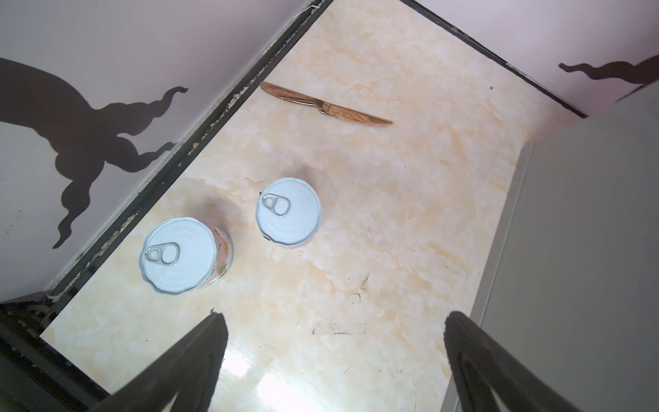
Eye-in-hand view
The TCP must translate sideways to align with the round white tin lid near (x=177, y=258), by sixteen centimetres left.
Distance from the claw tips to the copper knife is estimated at thirty-three centimetres.
